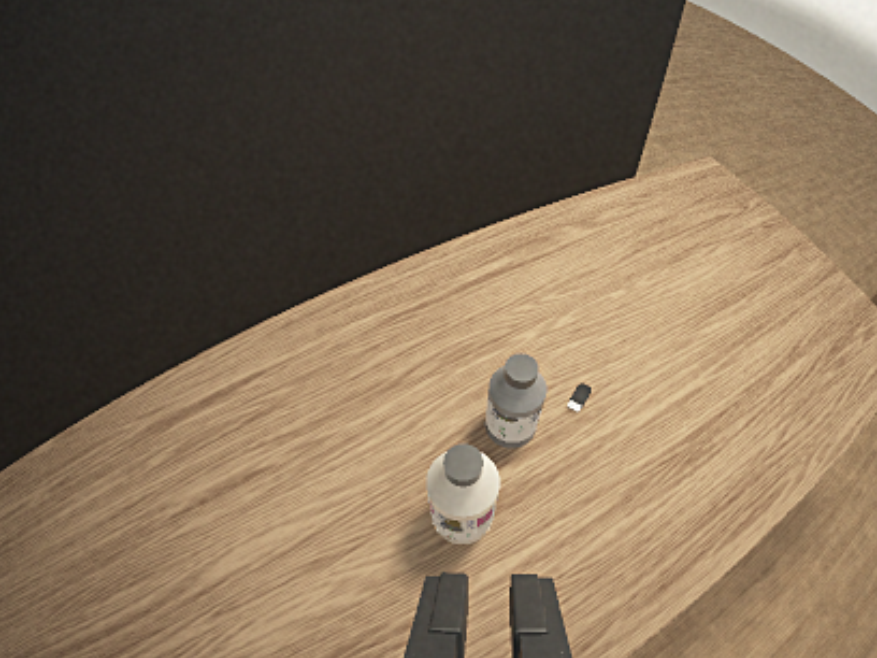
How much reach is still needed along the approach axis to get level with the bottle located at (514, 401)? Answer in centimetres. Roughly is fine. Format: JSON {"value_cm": 31}
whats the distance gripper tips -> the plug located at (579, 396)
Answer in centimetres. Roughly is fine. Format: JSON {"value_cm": 42}
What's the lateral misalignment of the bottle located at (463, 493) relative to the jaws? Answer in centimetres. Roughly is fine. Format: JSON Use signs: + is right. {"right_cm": -2}
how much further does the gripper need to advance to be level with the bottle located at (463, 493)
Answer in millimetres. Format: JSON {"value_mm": 228}
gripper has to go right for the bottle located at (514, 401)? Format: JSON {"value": true}
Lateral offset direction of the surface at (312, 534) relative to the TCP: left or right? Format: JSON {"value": "left"}
